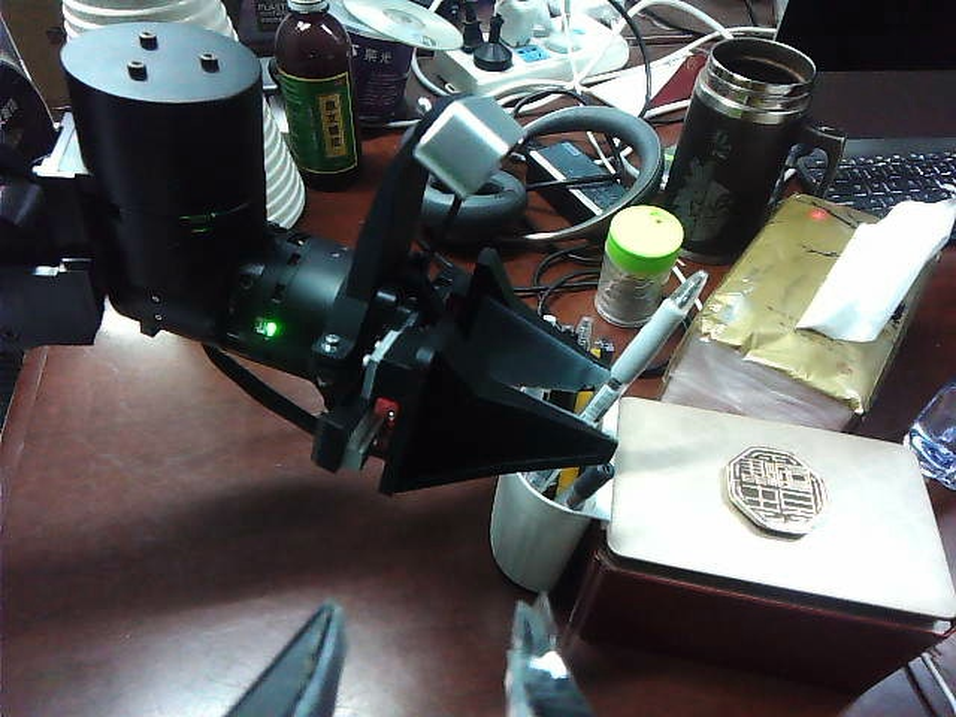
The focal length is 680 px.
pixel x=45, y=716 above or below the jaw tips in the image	Below
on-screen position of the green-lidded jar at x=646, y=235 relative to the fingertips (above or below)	Above
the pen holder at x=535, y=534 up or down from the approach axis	Down
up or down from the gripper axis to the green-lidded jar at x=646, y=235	Down
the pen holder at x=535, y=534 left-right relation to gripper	Right
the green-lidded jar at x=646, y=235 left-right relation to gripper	Right
